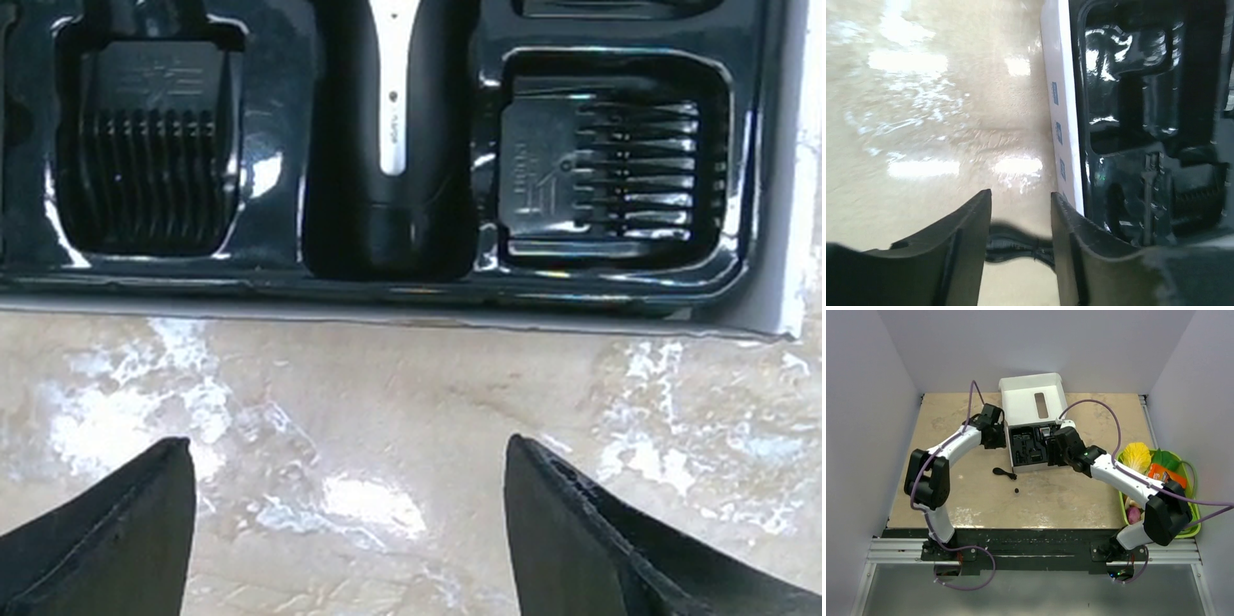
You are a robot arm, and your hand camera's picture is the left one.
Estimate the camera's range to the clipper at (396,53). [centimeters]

21.7 centimeters.

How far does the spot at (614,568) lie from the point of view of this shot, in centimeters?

Roughly 8.7 centimeters from the viewpoint.

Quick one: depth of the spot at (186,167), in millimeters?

Looks like 223 millimeters.

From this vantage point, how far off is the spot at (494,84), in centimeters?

Estimated at 21.6 centimeters.

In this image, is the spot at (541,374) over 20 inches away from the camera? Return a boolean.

false

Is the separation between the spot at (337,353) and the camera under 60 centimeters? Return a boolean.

true

